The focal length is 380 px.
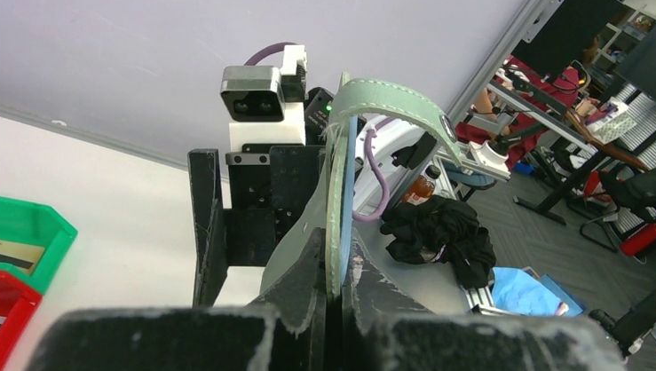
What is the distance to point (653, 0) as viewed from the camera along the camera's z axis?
3930 millimetres

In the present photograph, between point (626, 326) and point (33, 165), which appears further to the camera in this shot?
point (626, 326)

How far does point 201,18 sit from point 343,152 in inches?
29.58

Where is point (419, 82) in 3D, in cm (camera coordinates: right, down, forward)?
(20.2, -22.8, 83.8)

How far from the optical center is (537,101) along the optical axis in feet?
3.455

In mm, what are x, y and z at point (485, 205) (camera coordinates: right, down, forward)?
(1278, 162, 3076)

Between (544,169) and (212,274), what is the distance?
14.596 feet

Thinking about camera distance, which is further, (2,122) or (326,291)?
(2,122)

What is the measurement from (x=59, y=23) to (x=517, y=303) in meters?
2.175

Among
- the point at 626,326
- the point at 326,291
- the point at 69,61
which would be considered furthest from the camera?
the point at 626,326

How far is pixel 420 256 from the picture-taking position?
3.106ft

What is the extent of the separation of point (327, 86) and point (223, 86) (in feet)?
1.936

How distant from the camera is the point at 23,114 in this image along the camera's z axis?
2.777 ft

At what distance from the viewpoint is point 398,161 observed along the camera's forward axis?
0.622 m

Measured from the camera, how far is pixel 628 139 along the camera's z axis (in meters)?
3.675

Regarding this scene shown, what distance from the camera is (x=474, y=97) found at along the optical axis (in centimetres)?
85.1

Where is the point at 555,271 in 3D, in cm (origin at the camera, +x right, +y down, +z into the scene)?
(168.5, 63.5, 277.7)

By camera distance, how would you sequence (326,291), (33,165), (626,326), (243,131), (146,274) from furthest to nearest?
1. (626,326)
2. (33,165)
3. (146,274)
4. (243,131)
5. (326,291)

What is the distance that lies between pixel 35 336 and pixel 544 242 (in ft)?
10.765

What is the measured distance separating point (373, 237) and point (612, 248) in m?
3.599

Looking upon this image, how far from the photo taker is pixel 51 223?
2.015ft

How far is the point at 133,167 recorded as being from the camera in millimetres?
826

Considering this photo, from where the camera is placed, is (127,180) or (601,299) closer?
(127,180)
